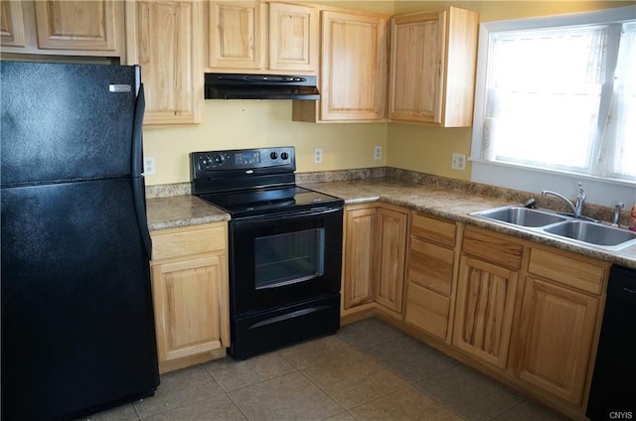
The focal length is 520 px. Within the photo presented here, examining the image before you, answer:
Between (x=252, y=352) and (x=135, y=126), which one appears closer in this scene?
(x=135, y=126)

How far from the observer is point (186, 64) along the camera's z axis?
2879 millimetres

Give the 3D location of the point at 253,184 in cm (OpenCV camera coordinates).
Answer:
(-43, -18, 350)

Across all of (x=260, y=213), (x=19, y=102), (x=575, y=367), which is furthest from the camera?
(x=260, y=213)

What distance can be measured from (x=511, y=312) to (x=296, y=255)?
1256 millimetres

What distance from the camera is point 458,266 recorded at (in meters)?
2.97

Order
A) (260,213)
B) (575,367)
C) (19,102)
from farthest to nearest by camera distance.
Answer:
(260,213) → (575,367) → (19,102)

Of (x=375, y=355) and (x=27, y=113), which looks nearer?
(x=27, y=113)

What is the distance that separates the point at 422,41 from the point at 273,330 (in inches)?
81.0

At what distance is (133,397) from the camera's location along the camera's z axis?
2.65 metres

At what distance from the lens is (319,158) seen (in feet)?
12.7

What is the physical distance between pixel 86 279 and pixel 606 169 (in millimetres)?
2719

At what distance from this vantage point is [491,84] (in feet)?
11.1

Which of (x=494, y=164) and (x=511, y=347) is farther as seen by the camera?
(x=494, y=164)

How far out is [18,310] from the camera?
2.21 meters

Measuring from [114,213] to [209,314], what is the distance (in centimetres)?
85

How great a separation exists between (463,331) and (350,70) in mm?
1826

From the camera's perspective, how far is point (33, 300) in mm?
2238

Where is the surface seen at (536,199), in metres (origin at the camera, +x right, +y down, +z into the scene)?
(1.32, -0.07, 3.16)

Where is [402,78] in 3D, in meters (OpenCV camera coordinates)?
(0.58, -0.90, 3.54)

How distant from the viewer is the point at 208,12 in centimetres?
292

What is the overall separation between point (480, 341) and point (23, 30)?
2789mm

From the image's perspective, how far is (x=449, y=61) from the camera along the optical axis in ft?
10.7
